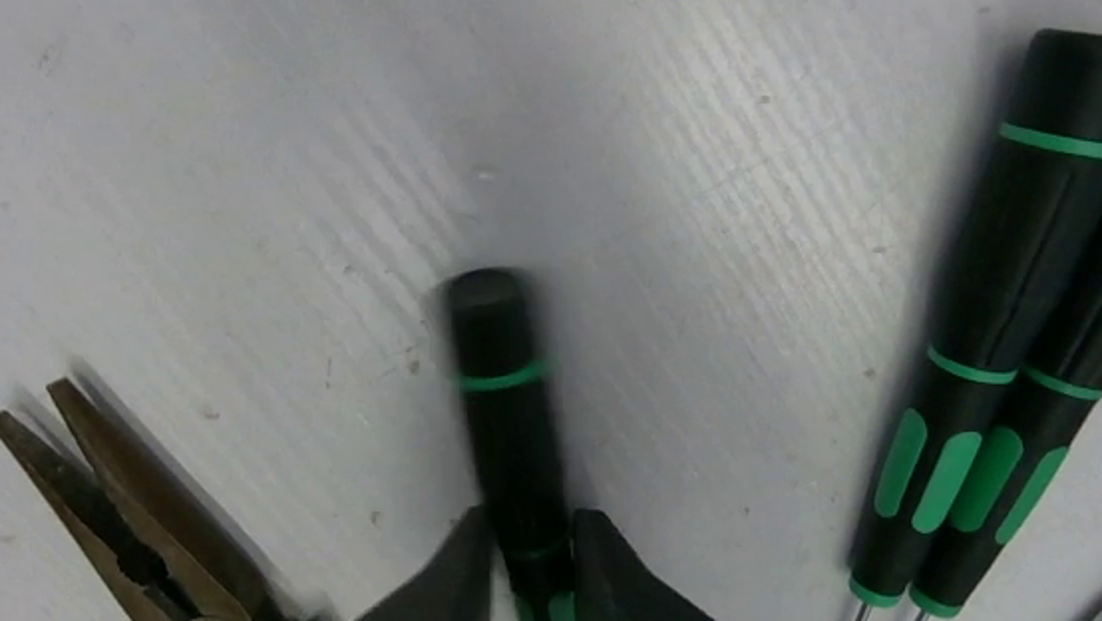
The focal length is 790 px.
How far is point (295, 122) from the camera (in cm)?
11.7
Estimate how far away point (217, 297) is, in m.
0.130
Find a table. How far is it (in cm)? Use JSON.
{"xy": [193, 122], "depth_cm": 11.8}
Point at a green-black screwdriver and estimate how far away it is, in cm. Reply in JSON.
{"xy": [508, 430], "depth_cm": 12.9}
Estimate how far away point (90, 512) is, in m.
0.145
